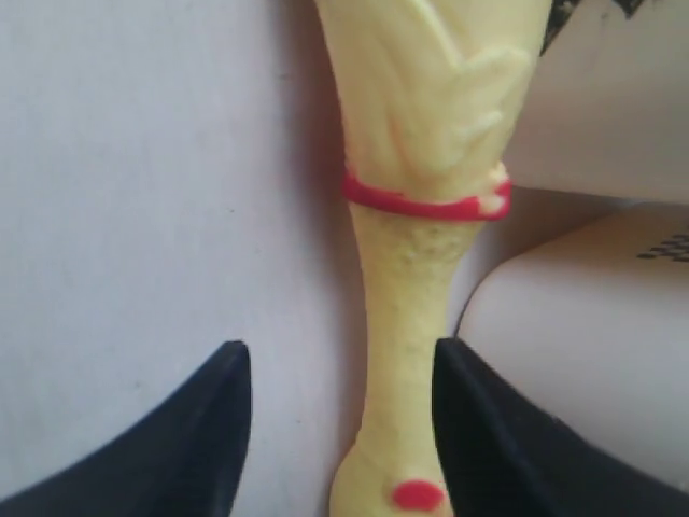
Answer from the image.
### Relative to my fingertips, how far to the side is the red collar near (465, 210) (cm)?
Around 3.2 centimetres right.

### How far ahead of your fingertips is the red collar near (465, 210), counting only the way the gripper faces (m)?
About 0.025 metres, forward only.

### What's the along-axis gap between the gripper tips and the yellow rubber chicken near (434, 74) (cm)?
1.5 centimetres ahead.

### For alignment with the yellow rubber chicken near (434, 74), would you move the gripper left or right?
I'd say right.

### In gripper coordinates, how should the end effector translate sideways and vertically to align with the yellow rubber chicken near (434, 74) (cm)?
You'd move 2.0 centimetres right and 6.4 centimetres up.

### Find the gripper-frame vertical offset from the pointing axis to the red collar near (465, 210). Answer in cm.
It's 3.1 centimetres up.

